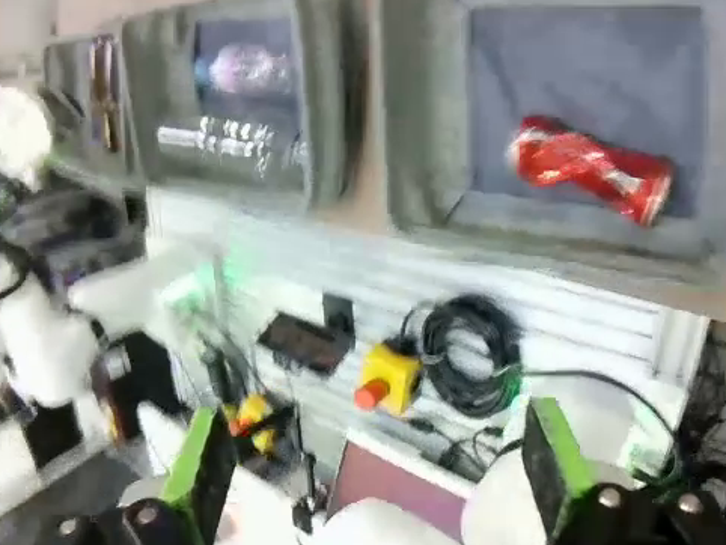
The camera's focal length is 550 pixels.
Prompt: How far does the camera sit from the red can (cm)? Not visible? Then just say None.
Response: 37.3 cm

